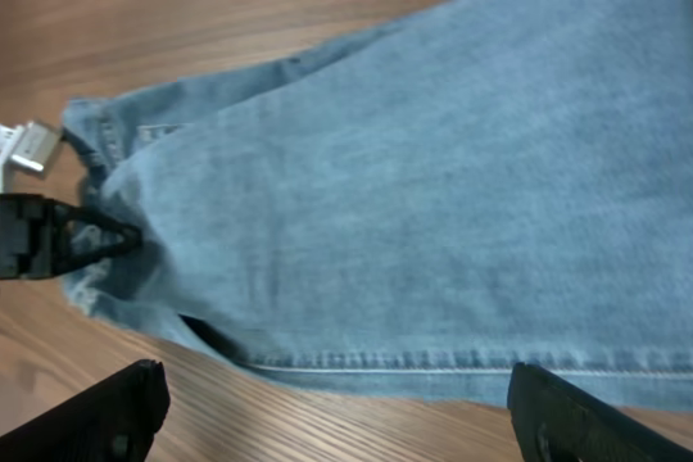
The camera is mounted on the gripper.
How far ahead, along the approach direction, is the jeans at pixel (x=425, y=198) from the gripper fingers?
=> approx. 16.1 cm
What direction, left or right, puts the gripper in line with the jeans at pixel (x=425, y=198)?
=> right
